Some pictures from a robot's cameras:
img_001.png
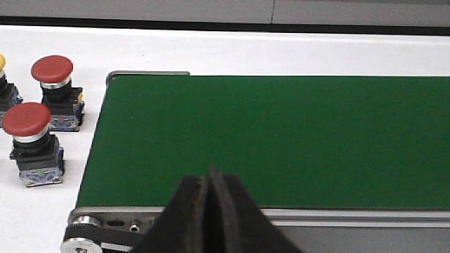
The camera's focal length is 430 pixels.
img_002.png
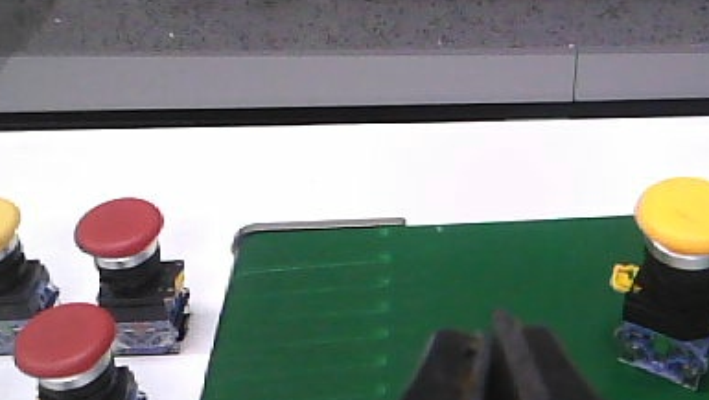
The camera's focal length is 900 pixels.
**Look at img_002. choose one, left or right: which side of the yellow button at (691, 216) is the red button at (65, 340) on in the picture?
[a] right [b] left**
[b] left

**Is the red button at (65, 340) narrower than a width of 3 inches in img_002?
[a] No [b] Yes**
[b] Yes

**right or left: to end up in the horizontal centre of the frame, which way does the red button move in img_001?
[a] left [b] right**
[b] right

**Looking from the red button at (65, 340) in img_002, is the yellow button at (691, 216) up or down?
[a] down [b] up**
[b] up

